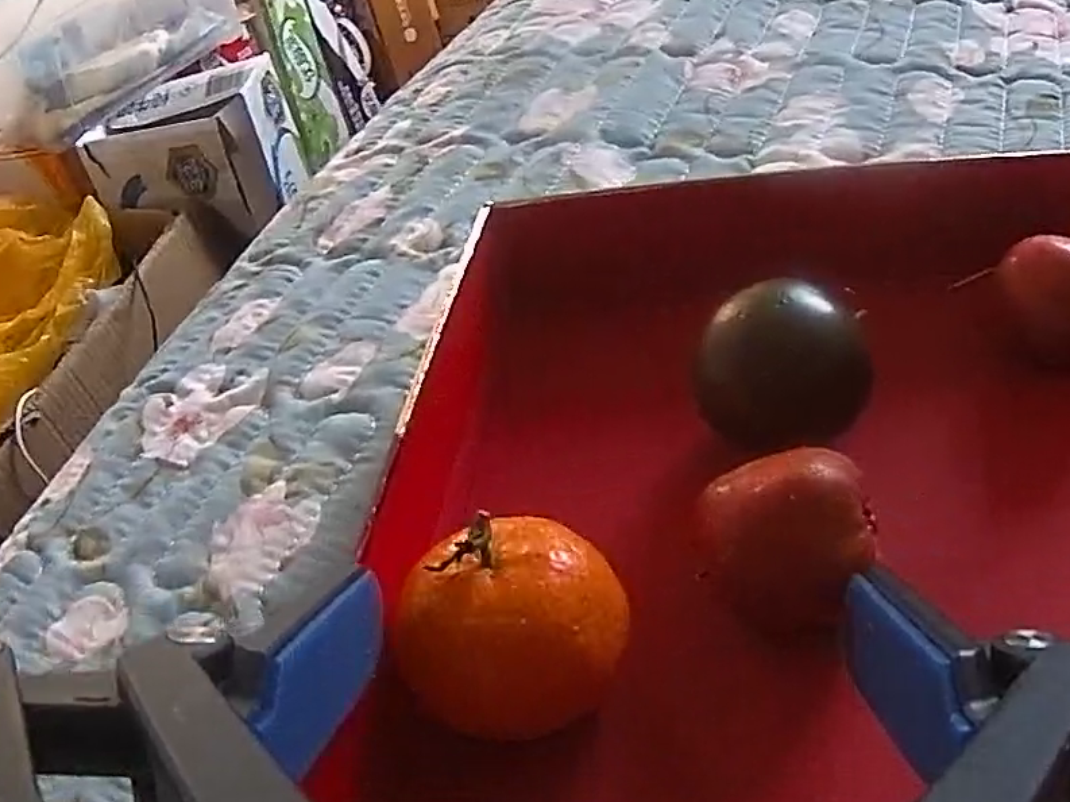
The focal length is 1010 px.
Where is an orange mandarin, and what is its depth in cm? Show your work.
Position in the image: (514, 625)
Edges: (410, 571), (612, 686)
Size in pixels = √((612 - 410)² + (686 - 571)²) = 232 px
Real size ≈ 4.0 cm
Depth = focal length · real size / size in pixels = 1010 · 4.0 / 232 = 17.4 cm
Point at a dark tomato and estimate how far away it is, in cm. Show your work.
Position in the image: (784, 362)
Edges: (694, 377), (870, 350)
Size in pixels = √((870 - 694)² + (377 - 350)²) = 178 px
Real size ≈ 3.7 cm
Depth = focal length · real size / size in pixels = 1010 · 3.7 / 178 = 21.0 cm
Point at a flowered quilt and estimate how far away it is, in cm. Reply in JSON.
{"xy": [885, 18], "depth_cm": 38.6}
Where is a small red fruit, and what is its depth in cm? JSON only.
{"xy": [1061, 295], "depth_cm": 21.2}
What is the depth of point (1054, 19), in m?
0.37
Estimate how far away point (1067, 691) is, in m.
0.09
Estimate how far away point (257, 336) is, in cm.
30.0
